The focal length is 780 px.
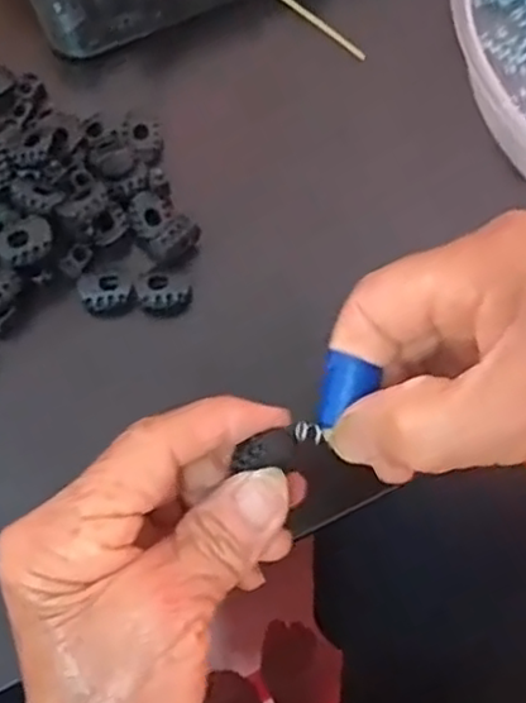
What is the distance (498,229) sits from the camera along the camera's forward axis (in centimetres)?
20.6

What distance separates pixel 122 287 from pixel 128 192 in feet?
0.139

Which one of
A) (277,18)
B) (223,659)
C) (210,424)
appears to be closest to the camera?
(210,424)

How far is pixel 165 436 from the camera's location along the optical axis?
212 millimetres

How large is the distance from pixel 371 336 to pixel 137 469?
0.251ft

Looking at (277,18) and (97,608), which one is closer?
(97,608)

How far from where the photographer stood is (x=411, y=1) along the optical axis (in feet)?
1.243

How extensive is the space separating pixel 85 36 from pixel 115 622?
263 millimetres

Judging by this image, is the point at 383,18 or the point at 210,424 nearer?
the point at 210,424

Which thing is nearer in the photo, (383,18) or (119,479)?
(119,479)

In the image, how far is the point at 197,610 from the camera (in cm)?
20.3

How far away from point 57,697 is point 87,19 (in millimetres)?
279

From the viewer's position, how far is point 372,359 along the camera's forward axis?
23.0cm

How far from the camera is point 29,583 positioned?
0.193 m

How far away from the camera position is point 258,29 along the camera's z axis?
37.6cm

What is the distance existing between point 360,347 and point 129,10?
204 mm

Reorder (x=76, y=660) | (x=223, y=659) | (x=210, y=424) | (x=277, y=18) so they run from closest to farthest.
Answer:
(x=76, y=660) < (x=210, y=424) < (x=277, y=18) < (x=223, y=659)

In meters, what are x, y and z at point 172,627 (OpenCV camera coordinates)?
(-0.023, 0.072, 0.197)

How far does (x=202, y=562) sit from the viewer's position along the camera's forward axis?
0.692ft

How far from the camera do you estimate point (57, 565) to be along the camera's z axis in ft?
0.640

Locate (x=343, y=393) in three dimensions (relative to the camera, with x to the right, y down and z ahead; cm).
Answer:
(2.4, 1.3, 23.3)

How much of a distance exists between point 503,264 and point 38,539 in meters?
0.138

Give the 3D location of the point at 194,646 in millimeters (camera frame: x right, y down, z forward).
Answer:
(-18, 77, 199)
